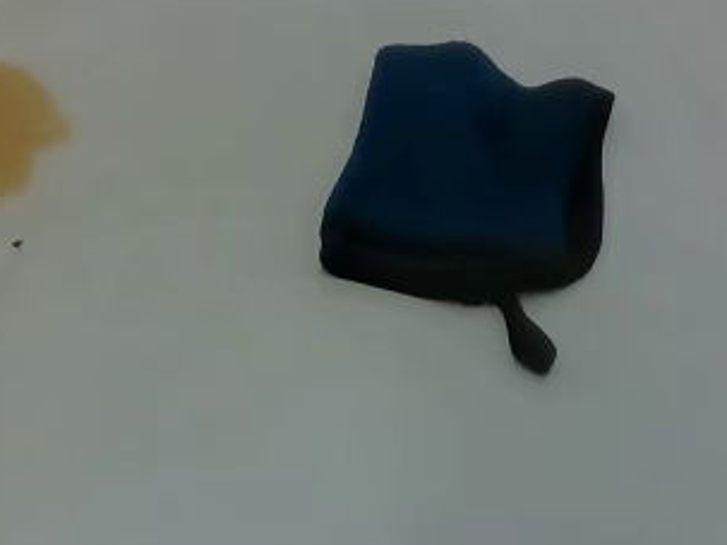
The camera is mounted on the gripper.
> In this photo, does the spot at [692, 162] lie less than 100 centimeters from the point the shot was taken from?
Yes
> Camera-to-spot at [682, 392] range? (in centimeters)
55.3 centimeters
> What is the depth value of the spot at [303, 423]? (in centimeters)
54.0 centimeters
